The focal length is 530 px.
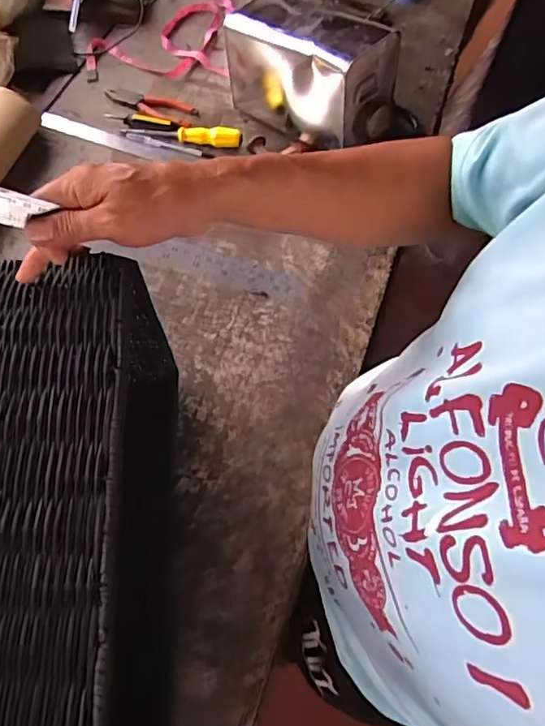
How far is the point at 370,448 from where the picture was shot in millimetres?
389

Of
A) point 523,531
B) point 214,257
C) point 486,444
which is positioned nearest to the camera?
point 523,531

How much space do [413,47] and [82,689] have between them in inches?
45.05

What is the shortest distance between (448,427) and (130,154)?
715 mm

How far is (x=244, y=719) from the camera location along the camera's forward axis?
22.28 inches

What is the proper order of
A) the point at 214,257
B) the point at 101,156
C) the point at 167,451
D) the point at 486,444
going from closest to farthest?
the point at 486,444 < the point at 214,257 < the point at 167,451 < the point at 101,156

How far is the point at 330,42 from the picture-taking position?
0.690 m

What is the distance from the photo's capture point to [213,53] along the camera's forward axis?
944 mm

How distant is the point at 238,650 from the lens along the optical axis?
1.896 feet

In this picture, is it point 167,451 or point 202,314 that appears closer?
point 167,451

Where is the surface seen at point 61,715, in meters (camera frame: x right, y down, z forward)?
(-0.116, 0.186, 0.291)

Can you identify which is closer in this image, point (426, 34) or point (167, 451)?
point (167, 451)

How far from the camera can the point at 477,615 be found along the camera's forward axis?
284mm

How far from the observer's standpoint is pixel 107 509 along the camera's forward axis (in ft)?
1.079

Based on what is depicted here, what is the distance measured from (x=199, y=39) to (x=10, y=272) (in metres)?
0.781

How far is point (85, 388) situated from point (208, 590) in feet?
1.093

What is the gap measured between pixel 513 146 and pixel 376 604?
304 mm

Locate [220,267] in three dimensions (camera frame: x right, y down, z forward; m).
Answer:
(-0.044, -0.077, 0.411)

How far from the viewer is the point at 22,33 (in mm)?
884

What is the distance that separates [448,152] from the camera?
0.414 m

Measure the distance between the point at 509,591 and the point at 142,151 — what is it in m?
0.788

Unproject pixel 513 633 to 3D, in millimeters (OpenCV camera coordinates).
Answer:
(99, 114, 266)

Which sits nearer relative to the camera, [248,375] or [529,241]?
[529,241]
